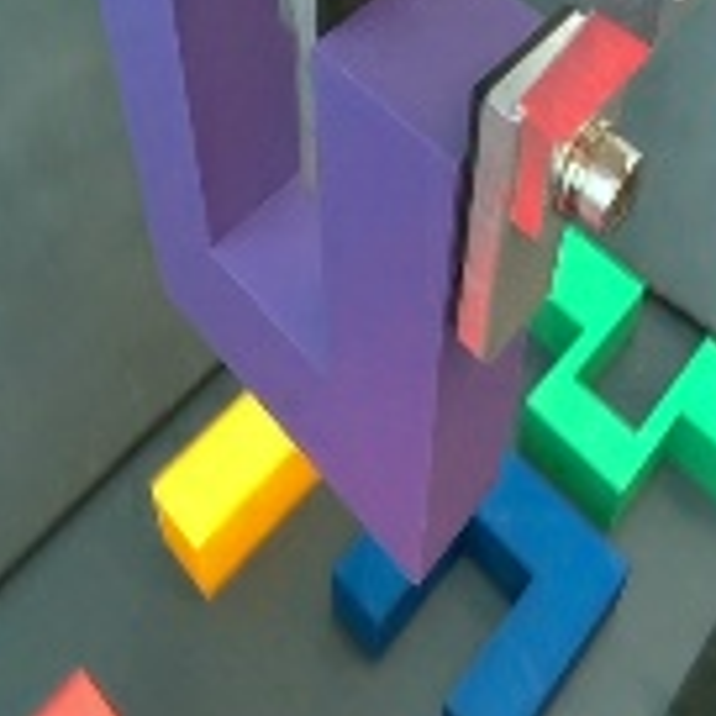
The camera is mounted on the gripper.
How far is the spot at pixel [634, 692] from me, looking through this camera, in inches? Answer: 15.1 in
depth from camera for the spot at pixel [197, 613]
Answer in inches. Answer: 16.0 in
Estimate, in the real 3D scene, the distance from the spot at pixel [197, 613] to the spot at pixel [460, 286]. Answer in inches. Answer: 11.7 in
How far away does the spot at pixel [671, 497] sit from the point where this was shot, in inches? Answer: 17.3 in
